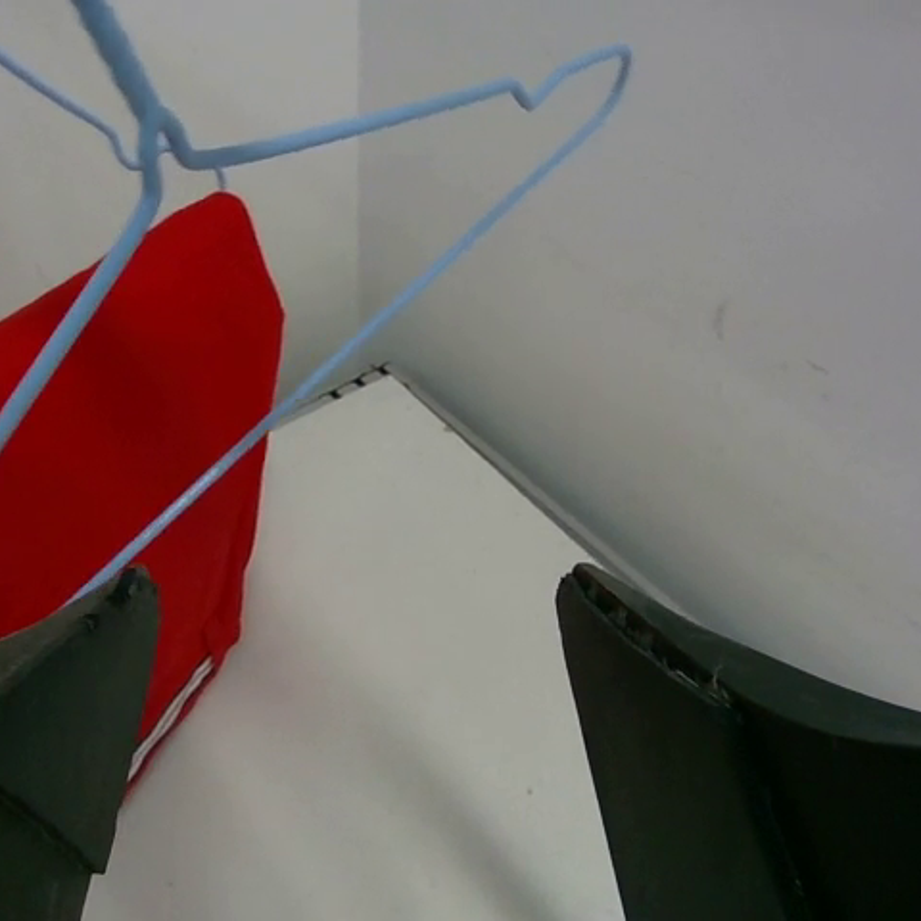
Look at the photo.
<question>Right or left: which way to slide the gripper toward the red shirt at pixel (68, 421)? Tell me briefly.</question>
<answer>Hmm, left.</answer>
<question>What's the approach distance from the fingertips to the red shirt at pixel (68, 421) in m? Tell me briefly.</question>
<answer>I'd say 0.137 m.</answer>
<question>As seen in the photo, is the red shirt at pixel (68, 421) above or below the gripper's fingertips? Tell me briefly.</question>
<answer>In the photo, the red shirt at pixel (68, 421) is above the gripper's fingertips.</answer>
